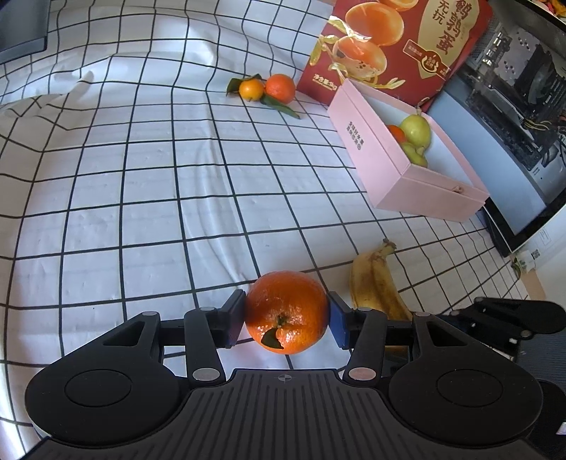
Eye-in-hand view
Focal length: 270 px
The estimated width of the large orange is 4 cm.
Ranking the checked tablecloth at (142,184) and the red carton by depth, the farther comes out as the red carton.
The distance separating the checked tablecloth and the large orange at (287,311) is roughly 16 cm.
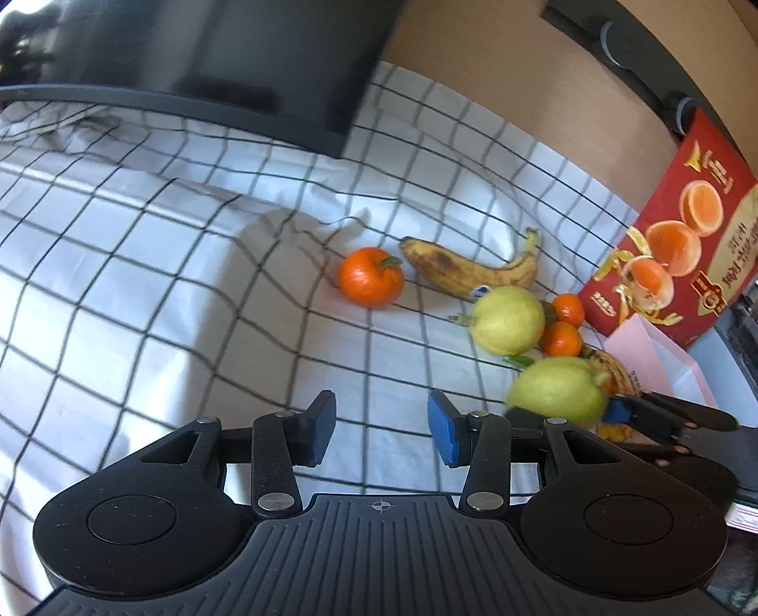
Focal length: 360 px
The estimated width of the lone tangerine is 5 cm.
